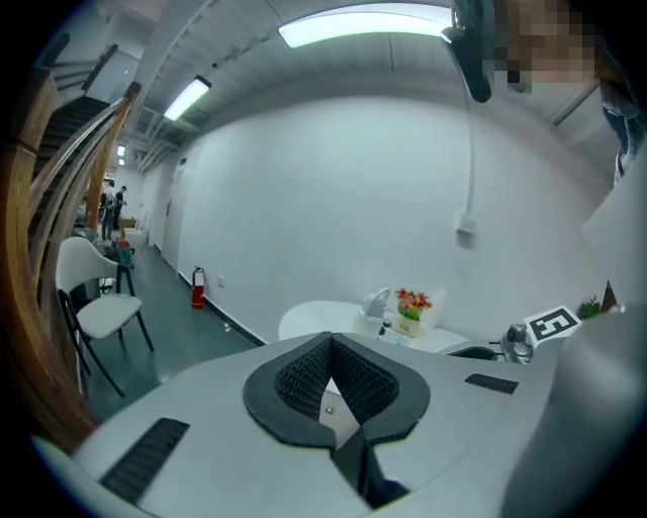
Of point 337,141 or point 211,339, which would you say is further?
point 211,339

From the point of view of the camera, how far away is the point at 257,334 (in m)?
1.178

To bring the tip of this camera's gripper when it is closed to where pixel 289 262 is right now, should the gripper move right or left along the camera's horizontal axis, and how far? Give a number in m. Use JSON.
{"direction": "left", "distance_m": 0.265}

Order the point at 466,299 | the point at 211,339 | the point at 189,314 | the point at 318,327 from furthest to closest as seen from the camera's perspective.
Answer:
the point at 189,314 → the point at 211,339 → the point at 466,299 → the point at 318,327

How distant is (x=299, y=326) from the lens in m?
0.495

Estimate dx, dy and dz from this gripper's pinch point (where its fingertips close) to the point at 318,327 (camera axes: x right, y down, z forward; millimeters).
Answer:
(-38, 192, 409)

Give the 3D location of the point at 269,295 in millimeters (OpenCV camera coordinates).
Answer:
(-438, 282, 1098)

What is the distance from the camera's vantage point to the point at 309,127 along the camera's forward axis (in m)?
0.948

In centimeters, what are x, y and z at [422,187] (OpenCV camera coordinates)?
(52.2, -39.3, 72.3)

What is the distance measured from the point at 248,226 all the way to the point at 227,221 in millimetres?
303

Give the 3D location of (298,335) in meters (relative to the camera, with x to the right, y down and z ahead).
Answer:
(-0.090, 0.241, 0.448)

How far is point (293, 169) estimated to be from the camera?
99.8cm

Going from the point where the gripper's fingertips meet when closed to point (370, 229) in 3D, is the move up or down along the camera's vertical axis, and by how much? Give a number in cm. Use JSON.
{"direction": "up", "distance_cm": 22.0}

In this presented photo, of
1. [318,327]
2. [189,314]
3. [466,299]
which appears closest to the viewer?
[318,327]

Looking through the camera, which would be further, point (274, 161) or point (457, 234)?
point (274, 161)

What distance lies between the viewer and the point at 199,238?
146.3 cm

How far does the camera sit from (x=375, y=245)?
2.712 ft

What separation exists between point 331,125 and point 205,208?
153.6 centimetres

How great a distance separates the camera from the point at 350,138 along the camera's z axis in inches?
33.41

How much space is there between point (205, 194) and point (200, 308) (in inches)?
50.56

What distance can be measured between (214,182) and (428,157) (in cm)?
194.6

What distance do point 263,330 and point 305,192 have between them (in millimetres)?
1118

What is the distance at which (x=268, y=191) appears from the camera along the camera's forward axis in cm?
107.8

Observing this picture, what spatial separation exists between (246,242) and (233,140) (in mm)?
1231

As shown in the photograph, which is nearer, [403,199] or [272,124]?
[403,199]

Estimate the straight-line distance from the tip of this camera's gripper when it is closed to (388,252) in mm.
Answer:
771

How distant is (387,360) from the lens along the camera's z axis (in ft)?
0.211
